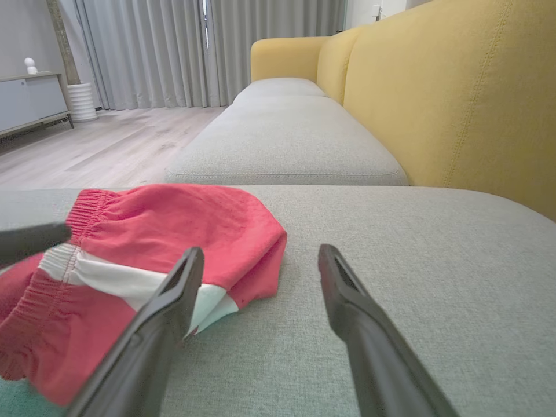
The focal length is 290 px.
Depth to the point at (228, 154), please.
672 mm.
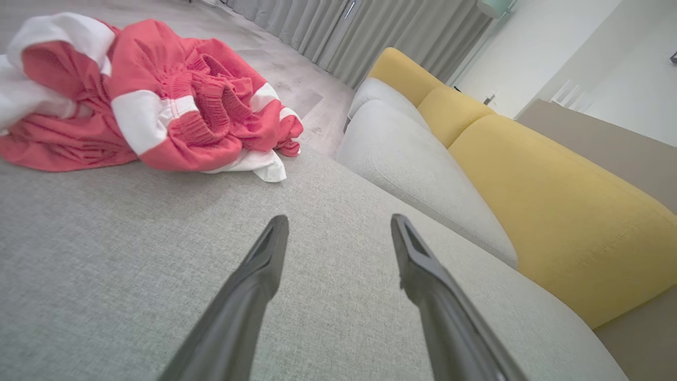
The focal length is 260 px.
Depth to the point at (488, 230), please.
740 mm.
